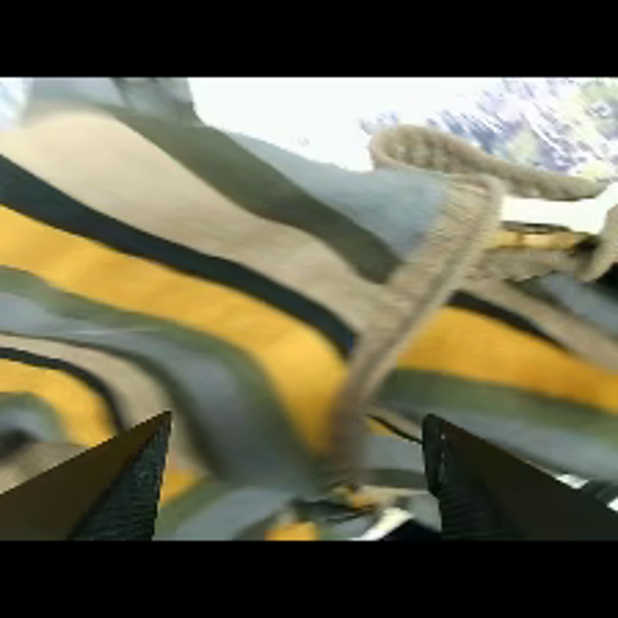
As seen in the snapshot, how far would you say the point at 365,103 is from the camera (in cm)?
52.7

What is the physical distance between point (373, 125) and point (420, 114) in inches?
1.82

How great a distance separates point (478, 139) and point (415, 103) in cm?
6.4

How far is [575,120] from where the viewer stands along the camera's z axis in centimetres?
60.1

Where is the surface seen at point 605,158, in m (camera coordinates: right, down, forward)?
(0.290, -0.148, 0.607)

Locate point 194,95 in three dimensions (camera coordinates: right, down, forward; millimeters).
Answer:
(-68, -163, 478)

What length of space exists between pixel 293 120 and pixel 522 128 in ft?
0.705

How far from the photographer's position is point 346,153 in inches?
20.28

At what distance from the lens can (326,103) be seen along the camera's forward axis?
20.28 inches

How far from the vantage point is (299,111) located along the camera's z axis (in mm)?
506

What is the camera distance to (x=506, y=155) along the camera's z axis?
1.861 ft

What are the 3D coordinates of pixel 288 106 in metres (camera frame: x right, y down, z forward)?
(0.000, -0.163, 0.503)

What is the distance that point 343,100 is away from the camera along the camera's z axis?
1.708 ft

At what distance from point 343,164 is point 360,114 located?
0.046 metres

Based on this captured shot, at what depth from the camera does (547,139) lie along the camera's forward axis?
587 mm

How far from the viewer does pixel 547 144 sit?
586 mm
